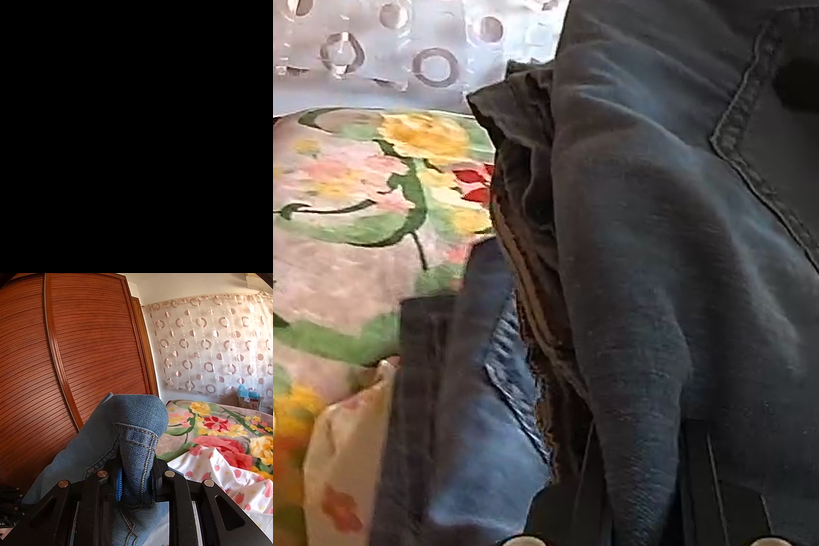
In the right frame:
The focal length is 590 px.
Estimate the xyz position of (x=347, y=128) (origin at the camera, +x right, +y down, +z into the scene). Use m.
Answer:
(-0.406, -0.287, 1.131)

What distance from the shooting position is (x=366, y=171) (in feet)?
3.24

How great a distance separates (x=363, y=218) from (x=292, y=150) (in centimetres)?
29.3

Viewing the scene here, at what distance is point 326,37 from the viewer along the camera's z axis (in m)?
1.75

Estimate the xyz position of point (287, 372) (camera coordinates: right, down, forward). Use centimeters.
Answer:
(-26.1, 9.4, 55.0)

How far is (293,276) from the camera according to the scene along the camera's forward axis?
0.69 metres

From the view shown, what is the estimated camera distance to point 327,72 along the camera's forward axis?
5.943 feet

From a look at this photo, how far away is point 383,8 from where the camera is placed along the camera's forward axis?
172.2cm

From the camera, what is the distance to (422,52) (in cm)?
181.8

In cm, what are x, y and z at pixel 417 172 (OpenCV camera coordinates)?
(-23.0, -17.6, 102.6)

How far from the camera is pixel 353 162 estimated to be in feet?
3.31

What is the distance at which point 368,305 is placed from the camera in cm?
67.3

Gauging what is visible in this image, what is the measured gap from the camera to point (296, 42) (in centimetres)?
173.9
